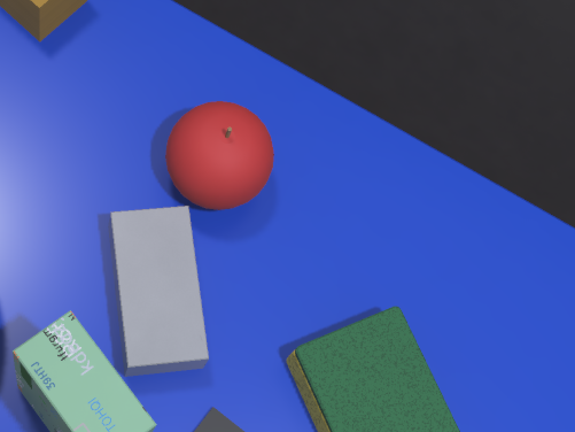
The box near (82, 399) is how far from the camera?
A: 10.1 inches
B: 21.0 inches
Answer: B: 21.0 inches
Given the spot at pixel (359, 333) and the spot at pixel (344, 59), return the one closer to the camera.
A: the spot at pixel (344, 59)
B: the spot at pixel (359, 333)
Answer: B: the spot at pixel (359, 333)
camera to the spot at pixel (572, 415) distance pls
A: 27.0 inches
B: 108.4 inches
C: 54.1 inches
D: 217.0 inches
Answer: A: 27.0 inches
the depth at the spot at pixel (267, 386)?
A: 25.8 inches
B: 18.1 inches
C: 36.7 inches
Answer: A: 25.8 inches
Which would the camera see as farther away: the spot at pixel (469, 81) or the spot at pixel (373, 143)?
A: the spot at pixel (469, 81)
B: the spot at pixel (373, 143)
Answer: A: the spot at pixel (469, 81)
Depth reading at the spot at pixel (264, 40)?
A: 26.3 inches
B: 179.8 inches
C: 94.7 inches
D: 49.9 inches
Answer: D: 49.9 inches
